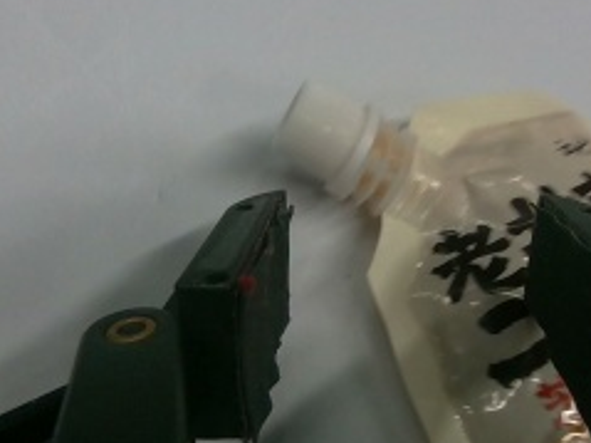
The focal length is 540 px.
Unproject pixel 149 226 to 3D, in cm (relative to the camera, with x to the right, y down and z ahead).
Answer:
(-3.0, 0.1, 11.5)

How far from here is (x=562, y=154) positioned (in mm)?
127

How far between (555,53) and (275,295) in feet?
0.485

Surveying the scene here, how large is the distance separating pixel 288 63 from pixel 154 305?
0.075 metres

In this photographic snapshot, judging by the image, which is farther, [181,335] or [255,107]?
[255,107]

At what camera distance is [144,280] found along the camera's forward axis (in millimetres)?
109

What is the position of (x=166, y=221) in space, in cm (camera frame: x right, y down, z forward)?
(-2.6, 0.0, 11.6)

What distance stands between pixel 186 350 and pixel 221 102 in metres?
0.079

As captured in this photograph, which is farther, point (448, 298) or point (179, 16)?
point (179, 16)

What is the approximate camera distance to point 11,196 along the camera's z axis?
11.2cm

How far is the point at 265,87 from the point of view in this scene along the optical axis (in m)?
0.140

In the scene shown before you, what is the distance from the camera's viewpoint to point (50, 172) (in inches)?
4.59

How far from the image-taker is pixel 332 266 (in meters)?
0.119

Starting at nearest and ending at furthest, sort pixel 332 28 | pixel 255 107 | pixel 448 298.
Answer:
pixel 448 298, pixel 255 107, pixel 332 28

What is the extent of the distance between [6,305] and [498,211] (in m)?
0.098

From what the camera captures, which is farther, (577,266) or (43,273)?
(43,273)

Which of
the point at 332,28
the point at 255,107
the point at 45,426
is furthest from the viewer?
the point at 332,28

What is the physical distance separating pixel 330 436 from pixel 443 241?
46 millimetres

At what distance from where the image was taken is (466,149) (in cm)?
12.5

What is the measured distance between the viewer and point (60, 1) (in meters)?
0.140

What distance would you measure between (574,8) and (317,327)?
0.167 metres

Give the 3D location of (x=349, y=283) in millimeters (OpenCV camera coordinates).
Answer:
(12, 14, 118)

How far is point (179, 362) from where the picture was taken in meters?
0.062
